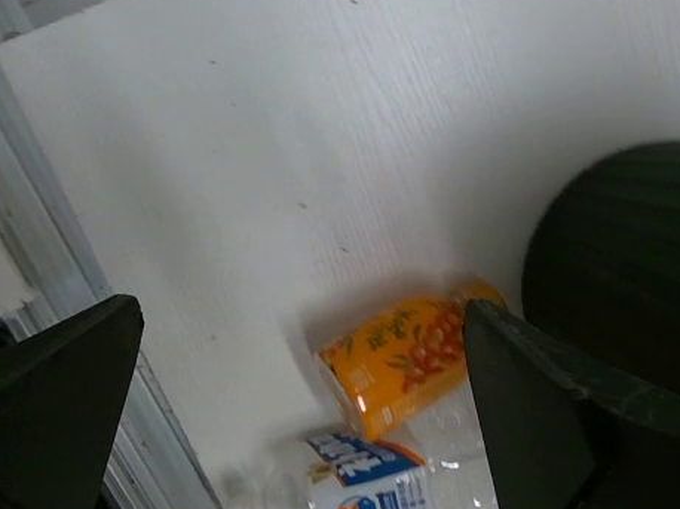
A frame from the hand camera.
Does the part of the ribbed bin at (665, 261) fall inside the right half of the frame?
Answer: yes
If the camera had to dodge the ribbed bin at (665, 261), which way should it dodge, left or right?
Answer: left
